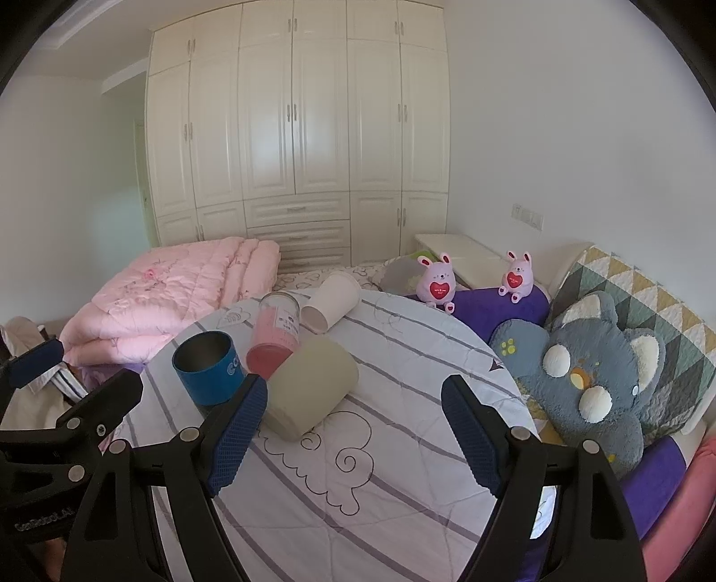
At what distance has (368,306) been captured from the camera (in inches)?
19.17

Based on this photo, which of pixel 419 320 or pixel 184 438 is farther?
pixel 419 320

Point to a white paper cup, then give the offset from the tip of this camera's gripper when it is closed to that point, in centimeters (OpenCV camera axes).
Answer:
(332,301), offset (-3.2, -4.5, 28.8)

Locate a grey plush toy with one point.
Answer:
(595, 381)

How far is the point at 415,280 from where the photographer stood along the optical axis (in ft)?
3.99

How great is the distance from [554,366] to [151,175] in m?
2.54

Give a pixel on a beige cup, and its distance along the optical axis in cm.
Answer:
(311, 387), 25.4 cm

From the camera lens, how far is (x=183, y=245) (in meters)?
1.40

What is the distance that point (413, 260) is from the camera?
136.3cm

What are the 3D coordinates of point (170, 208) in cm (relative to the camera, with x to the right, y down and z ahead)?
(-138.9, -75.3, 167.5)

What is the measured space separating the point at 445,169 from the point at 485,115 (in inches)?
24.51

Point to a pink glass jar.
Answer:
(275, 335)

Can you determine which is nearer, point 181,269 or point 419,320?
point 419,320

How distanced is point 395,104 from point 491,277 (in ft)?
4.57

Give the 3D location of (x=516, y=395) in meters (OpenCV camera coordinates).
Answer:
(0.209, 0.112, 0.295)

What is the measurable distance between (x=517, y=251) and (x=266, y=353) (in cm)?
138.4

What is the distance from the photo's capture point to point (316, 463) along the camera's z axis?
0.762 ft

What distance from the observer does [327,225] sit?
194.4 centimetres

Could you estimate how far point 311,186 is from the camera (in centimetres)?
179.7

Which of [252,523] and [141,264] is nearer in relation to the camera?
[252,523]

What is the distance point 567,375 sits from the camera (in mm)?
532
